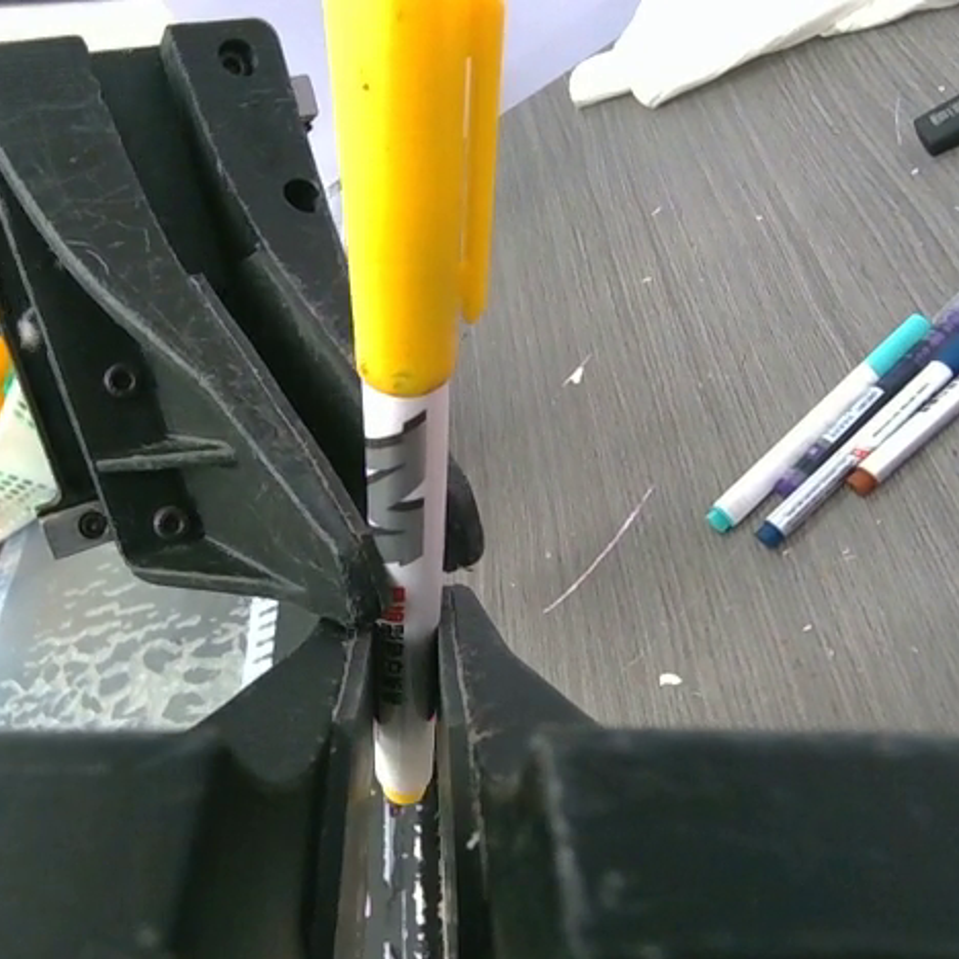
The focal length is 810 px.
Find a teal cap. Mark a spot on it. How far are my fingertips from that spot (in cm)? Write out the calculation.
Where the fingertips would meet: pixel (407, 597), depth ≈ 14.9 cm
Teal cap: pixel (910, 332), depth ≈ 33.4 cm
Forward = object depth - fingertip depth = 33.4 - 14.9 = 18.5 cm
Right of the fingertips ≈ 20.8 cm
Down from the fingertips ≈ -8.8 cm
Total distance = √(forward² + right² + down²) = √(18.5² + 20.8² + (-8.8)²) = 29.2 cm
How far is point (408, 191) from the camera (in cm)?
7.1
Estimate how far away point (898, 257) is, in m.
0.368
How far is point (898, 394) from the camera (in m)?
0.326
